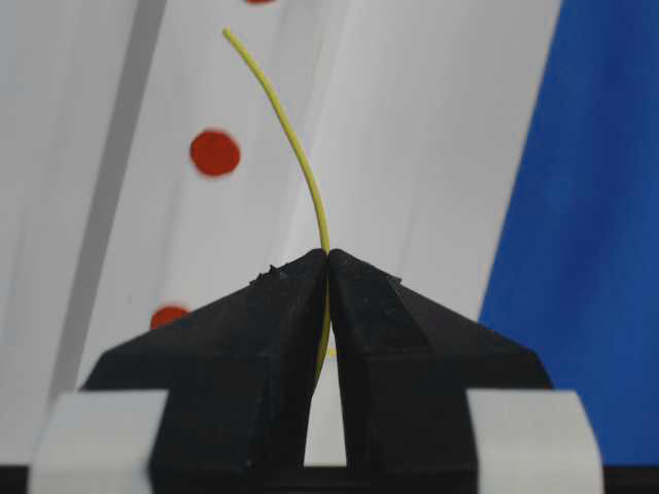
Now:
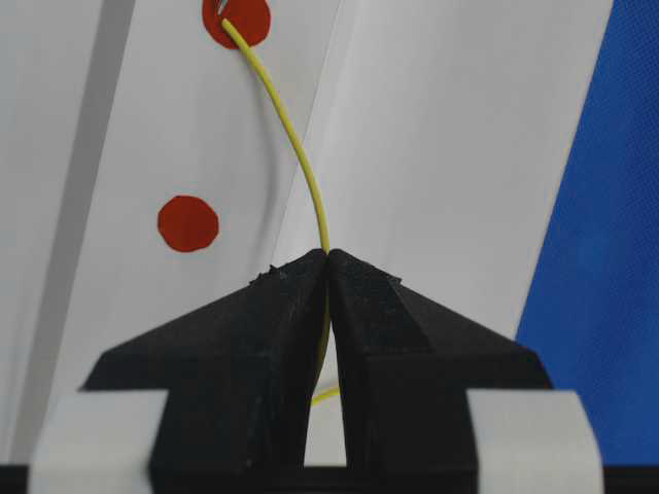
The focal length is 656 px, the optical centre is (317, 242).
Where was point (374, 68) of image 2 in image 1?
[370, 34]
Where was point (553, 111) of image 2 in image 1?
[523, 72]
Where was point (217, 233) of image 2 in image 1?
[239, 160]
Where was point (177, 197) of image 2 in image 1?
[207, 129]
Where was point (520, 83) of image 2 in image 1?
[494, 48]
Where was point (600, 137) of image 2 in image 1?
[564, 95]
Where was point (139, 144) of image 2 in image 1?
[175, 86]
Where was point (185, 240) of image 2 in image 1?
[213, 166]
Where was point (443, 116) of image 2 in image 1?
[429, 76]
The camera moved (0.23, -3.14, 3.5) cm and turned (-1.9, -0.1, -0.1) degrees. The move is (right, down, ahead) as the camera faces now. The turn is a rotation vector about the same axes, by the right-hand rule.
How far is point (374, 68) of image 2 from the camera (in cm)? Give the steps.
Same point in image 1: (370, 34)
Lens distortion: small
With the camera's turn undone = (370, 34) rotated by (1.9, 0.1, 0.1) degrees = (372, 10)
Shift in y = 10 - 68 = -58 px
Pixels from centre = 10 - 242 = -232 px
Depth = (focal length * move down - pixels from centre * move ahead) / shift = (656 * (-3.14) - (-232) * 3.5) / (-58) = (-2059.84 - (-812)) / (-58) = -1247.84 / (-58) = 21.5 cm
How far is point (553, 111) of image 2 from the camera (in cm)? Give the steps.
Same point in image 1: (523, 72)
Lens distortion: small
With the camera's turn undone = (523, 72) rotated by (1.9, 0.1, 0.1) degrees = (526, 49)
Shift in y = 49 - 111 = -62 px
Pixels from centre = 49 - 242 = -193 px
Depth = (focal length * move down - pixels from centre * move ahead) / shift = (656 * (-3.14) - (-193) * 3.5) / (-62) = (-2059.84 - (-675.5)) / (-62) = -1384.34 / (-62) = 22.3 cm
